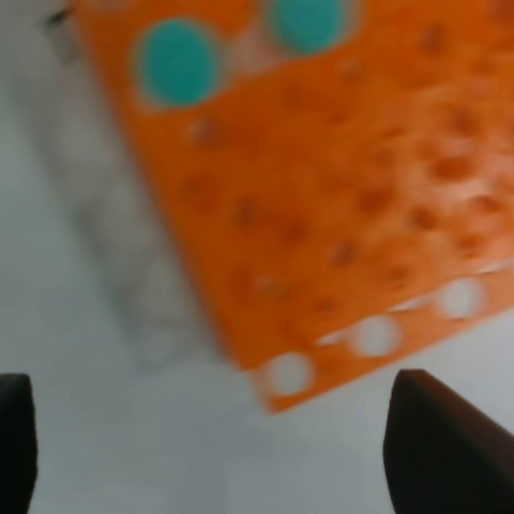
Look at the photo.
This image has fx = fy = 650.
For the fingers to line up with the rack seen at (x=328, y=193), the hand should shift 5 cm to the right.
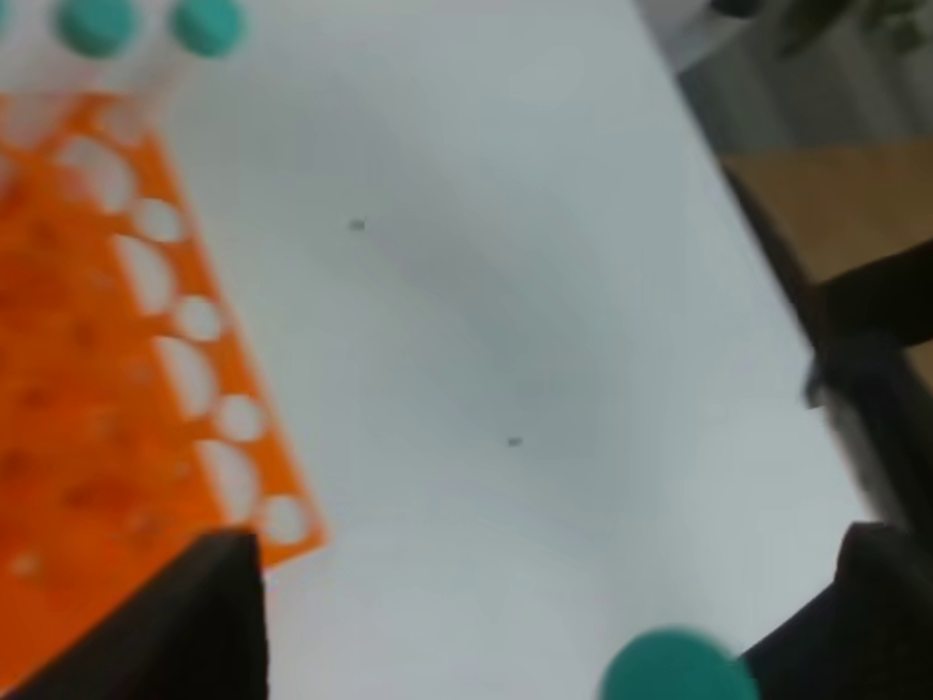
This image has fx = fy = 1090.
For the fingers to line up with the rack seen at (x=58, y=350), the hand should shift 14 cm to the left.
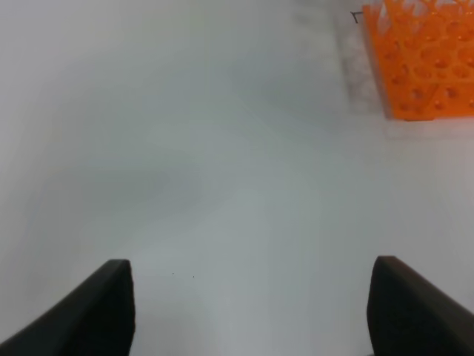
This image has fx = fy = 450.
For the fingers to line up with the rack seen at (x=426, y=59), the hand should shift 18 cm to the right.
